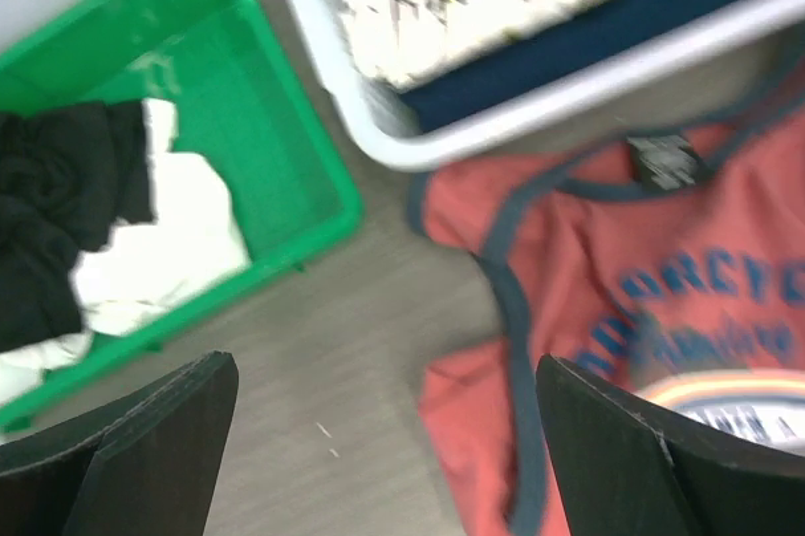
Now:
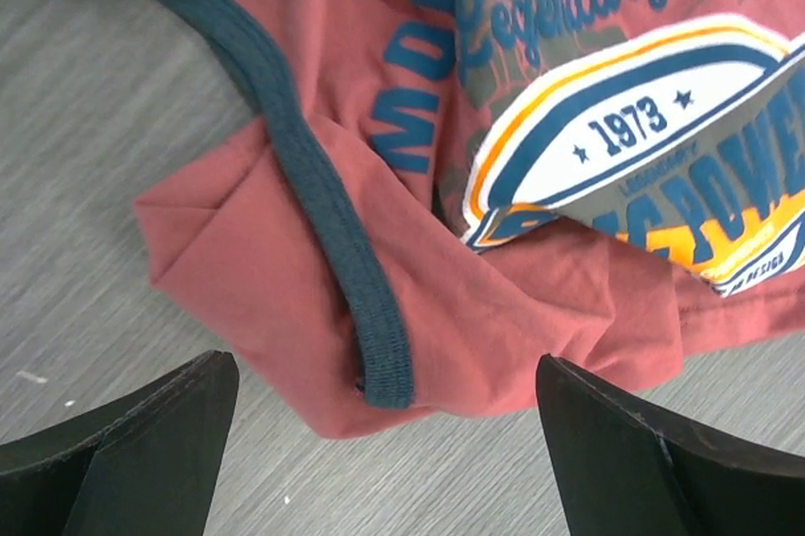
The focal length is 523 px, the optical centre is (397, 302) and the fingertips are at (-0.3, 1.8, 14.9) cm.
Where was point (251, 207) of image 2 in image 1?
[485, 392]
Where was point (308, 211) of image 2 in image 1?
[514, 404]
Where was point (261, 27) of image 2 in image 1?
[524, 291]
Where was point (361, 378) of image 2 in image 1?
[509, 514]
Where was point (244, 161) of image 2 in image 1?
[489, 363]
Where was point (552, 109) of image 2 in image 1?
[676, 398]
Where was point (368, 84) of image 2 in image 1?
[574, 342]
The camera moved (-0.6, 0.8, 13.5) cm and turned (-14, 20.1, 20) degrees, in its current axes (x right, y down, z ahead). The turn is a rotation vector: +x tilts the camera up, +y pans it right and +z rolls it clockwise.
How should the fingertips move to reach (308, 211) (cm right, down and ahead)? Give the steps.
Same point in image 1: (514, 404)
Lens distortion: small
With the camera's turn undone = (514, 404) rotated by (14, -20.1, -20) degrees = (336, 262)
Disparity in y = 262 - 211 = 51 px
Pixels from centre = 262 - 302 = -40 px
Depth = (focal length × move down - pixels from centre × move ahead) / disparity = (523 × 0.8 - (-40) × 13.5) / 51 = (418.4 - (-540)) / 51 = 958.4 / 51 = 18.8 cm
Right of the camera = (x - centre x) × depth / focal length = (308 - 397) × 18.8 / 523 = -3.2 cm
Down from the camera = (y - centre y) × depth / focal length = (211 - 302) × 18.8 / 523 = -3.3 cm
Offset = (right, down, depth) - fingertips = (-3.2, -3.3, 18.8) - (-0.3, 1.8, 14.9) = (-2.9, -5.1, 3.9) cm
Is that point where the fingertips would close? no
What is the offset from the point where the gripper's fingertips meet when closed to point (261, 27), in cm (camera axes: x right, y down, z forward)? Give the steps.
Same point in image 1: (524, 291)
Lens distortion: small
With the camera's turn undone = (524, 291) rotated by (14, -20.1, -20) degrees = (307, 151)
Disparity in y = 151 - 27 = 124 px
Pixels from centre = 151 - 302 = -151 px
Depth = (focal length × move down - pixels from centre × move ahead) / disparity = (523 × 0.8 - (-151) × 13.5) / 124 = (418.4 - (-2038.5)) / 124 = 2456.9 / 124 = 19.8 cm
Right of the camera ≈ -5.2 cm
Down from the camera ≈ -10.6 cm
Offset = (right, down, depth) - fingertips = (-5.2, -10.6, 19.8) - (-0.3, 1.8, 14.9) = (-4.9, -12.4, 4.9) cm
Is that point where the fingertips would close? no
